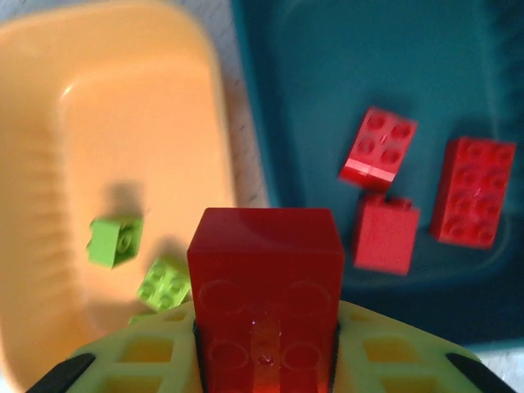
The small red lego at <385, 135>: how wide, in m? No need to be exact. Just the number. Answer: 0.03
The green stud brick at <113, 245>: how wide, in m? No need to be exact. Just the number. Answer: 0.04
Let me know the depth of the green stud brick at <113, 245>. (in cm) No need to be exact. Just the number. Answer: 21
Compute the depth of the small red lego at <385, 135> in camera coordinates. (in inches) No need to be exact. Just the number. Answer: 8
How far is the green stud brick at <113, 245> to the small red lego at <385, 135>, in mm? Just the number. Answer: 190
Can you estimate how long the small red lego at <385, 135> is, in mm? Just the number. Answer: 49
